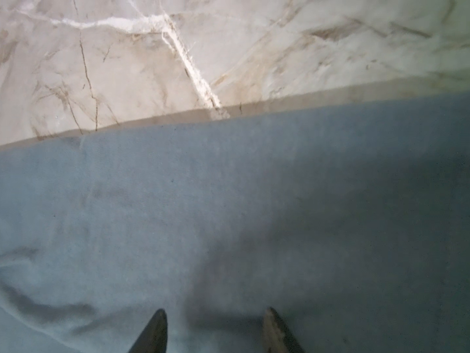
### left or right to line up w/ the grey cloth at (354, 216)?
right

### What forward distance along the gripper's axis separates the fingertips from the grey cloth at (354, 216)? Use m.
around 0.015 meters

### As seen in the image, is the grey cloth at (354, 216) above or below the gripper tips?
above

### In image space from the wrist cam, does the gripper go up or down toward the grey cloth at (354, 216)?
up

